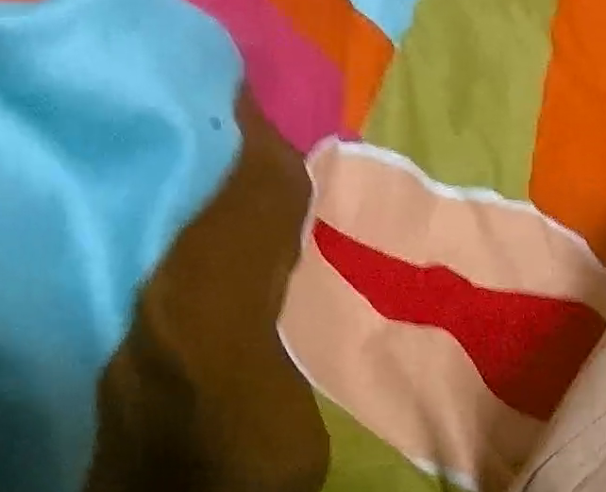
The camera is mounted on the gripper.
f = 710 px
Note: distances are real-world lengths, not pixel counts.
> How far is the point at (521, 425) from the point at (594, 212)?
122 mm.
> Would you say the point at (178, 220) lies more than 60 mm from where the camera is? Return a boolean.
True
> Which is closer: the point at (36, 339), the point at (454, 347)?
The point at (36, 339).
> What depth does the camera see the point at (547, 60) at?
297 mm.
> Is the point at (521, 425) farther from the camera than the point at (594, 212)? Return a boolean.
False
> Less than 400 mm from the camera: is that where the point at (377, 485) is? Return a boolean.
True
> Between the point at (547, 60) and the point at (377, 485), what's the distance?
216 mm.
